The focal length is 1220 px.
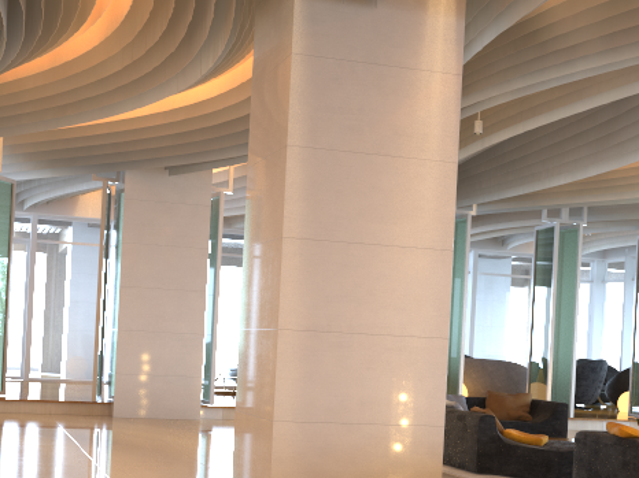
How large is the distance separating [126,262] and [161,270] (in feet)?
1.64

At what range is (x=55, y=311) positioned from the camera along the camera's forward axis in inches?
975

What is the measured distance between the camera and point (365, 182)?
8.49m

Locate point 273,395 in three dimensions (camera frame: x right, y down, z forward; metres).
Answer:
(-0.31, 1.06, 8.22)

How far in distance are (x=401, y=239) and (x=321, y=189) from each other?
2.17 ft

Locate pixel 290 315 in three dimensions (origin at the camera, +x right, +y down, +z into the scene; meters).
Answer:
(-0.20, 0.52, 8.27)

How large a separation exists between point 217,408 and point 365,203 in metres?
10.1

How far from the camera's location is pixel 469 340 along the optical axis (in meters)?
26.9

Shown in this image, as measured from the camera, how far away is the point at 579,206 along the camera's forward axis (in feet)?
60.9

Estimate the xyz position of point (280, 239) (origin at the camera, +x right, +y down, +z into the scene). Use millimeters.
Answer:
(-264, 4, 8348)

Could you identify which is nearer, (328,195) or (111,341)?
(328,195)

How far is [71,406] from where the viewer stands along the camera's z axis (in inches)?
689

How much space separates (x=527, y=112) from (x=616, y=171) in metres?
5.01

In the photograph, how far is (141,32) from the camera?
37.8ft

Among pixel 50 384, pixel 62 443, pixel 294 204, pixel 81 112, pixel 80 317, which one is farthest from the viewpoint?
pixel 80 317

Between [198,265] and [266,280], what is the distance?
9.28 metres

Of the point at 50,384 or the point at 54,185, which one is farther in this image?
the point at 50,384

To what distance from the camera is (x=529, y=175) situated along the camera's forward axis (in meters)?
17.0

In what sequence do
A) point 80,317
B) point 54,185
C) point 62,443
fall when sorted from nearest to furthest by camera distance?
point 62,443 → point 54,185 → point 80,317

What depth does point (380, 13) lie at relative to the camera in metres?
8.61

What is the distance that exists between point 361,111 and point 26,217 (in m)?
17.3

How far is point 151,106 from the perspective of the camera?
15.3 metres

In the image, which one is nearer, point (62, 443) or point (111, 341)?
point (62, 443)
